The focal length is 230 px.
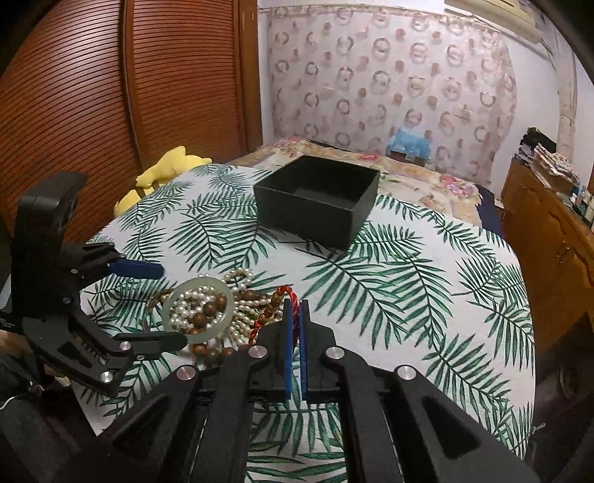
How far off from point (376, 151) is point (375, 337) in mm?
2092

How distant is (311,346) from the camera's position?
87 mm

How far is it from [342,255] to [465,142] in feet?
6.592

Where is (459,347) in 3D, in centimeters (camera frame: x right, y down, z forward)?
(15.3, 9.1, 16.0)

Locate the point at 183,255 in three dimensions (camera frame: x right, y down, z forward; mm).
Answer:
(-142, 6, 267)

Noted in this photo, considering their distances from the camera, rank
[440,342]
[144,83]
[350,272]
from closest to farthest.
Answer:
[440,342] → [350,272] → [144,83]

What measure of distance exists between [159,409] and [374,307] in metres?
0.194

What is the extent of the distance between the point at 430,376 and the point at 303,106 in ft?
7.621

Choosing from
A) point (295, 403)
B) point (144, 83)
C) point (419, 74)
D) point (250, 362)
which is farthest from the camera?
point (419, 74)

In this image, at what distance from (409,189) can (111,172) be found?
1.379 m

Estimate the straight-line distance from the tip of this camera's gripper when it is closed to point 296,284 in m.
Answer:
0.100

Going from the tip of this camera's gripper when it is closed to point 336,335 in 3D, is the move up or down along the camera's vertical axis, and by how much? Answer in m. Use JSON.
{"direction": "down", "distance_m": 0.036}

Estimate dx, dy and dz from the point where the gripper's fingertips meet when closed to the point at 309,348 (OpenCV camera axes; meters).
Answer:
(0.004, 0.003, -0.043)

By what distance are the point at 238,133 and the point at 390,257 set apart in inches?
53.58

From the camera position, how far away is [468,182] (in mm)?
1062

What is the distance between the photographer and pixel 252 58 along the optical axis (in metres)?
1.614

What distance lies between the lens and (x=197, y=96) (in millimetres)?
897

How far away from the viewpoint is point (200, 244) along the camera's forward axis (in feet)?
0.923

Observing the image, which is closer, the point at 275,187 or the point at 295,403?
the point at 295,403

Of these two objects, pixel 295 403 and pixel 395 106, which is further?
pixel 395 106

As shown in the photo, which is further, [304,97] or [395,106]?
[304,97]

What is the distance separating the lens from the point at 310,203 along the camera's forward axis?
0.794 ft

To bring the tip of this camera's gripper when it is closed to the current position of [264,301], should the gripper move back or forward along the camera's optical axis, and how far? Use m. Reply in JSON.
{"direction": "forward", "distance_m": 0.067}

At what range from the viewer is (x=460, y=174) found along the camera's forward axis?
1546 mm

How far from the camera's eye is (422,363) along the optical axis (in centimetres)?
15.6

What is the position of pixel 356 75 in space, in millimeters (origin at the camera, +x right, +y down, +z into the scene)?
(526, -1524, 1510)

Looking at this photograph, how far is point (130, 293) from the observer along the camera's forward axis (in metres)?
0.219
